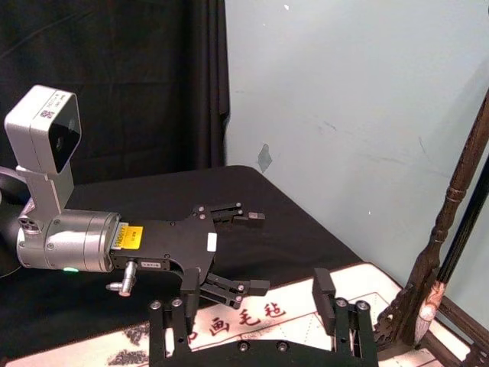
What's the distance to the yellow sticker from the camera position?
0.291 m

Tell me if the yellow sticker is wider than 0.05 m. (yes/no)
no

